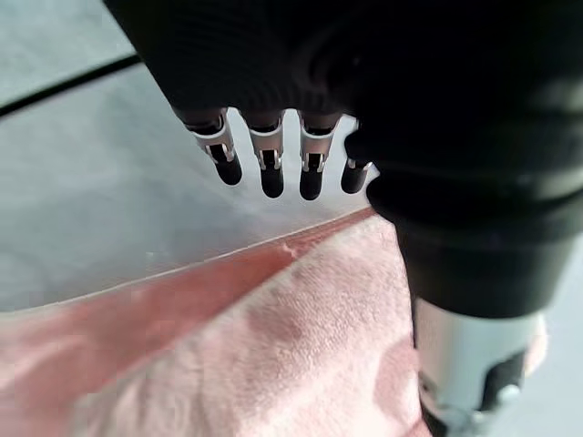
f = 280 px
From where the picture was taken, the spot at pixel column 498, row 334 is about 67 millimeters away.
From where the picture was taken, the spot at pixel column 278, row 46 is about 56 millimeters away.
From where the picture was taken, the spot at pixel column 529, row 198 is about 52 millimeters away.
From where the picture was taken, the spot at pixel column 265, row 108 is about 78 millimeters away.
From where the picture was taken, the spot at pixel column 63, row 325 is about 195 millimeters away.
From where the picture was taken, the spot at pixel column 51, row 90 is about 171 millimeters away.
